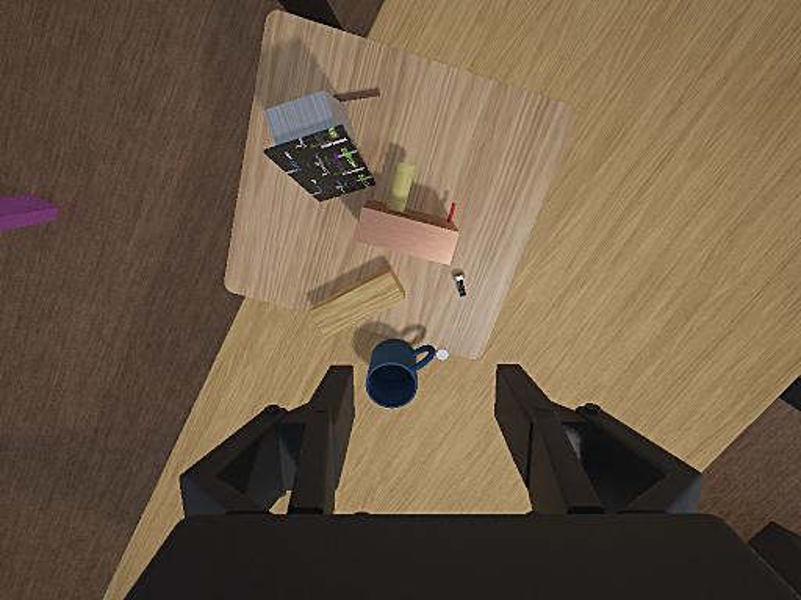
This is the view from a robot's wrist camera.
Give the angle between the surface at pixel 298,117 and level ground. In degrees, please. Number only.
0

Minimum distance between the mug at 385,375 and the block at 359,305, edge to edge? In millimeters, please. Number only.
55

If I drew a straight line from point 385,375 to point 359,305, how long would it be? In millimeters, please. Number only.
138

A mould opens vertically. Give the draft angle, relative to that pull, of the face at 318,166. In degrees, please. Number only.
23

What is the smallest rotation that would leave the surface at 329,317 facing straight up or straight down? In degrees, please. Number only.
0

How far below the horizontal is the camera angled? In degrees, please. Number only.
71

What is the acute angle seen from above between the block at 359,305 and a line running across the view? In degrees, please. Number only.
28

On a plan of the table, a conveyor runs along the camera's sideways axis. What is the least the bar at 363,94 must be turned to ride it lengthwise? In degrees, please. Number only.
8

